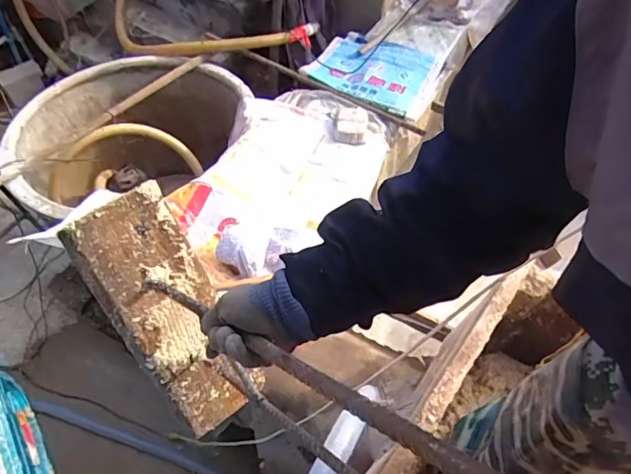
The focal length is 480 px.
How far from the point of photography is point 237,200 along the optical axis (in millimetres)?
1814

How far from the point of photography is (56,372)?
2310 millimetres

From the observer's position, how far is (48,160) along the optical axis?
217.3cm

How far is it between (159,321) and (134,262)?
0.115 meters

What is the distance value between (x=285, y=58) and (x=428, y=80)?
714 millimetres

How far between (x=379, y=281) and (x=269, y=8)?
2.406 meters

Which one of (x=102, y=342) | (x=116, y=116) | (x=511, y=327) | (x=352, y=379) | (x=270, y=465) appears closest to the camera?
(x=511, y=327)

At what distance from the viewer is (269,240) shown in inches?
63.80

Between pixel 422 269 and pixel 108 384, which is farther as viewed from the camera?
pixel 108 384

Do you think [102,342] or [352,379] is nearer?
[352,379]

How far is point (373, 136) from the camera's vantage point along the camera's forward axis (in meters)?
2.086

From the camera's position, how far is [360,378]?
141.2 centimetres

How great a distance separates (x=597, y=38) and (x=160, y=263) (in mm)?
760

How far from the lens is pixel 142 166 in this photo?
8.608 ft

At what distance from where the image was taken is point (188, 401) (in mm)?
893

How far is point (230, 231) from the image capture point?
1615mm

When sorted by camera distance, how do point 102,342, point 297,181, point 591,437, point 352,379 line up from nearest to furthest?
point 591,437 → point 352,379 → point 297,181 → point 102,342

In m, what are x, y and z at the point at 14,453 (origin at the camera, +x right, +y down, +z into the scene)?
(-0.909, 0.654, 1.436)

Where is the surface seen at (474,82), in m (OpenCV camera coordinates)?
(0.098, -0.095, 0.291)

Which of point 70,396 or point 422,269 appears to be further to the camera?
point 70,396

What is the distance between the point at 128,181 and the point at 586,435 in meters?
2.462

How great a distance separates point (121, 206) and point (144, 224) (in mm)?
49

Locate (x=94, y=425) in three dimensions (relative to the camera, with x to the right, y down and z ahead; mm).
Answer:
(-989, 846, 2133)
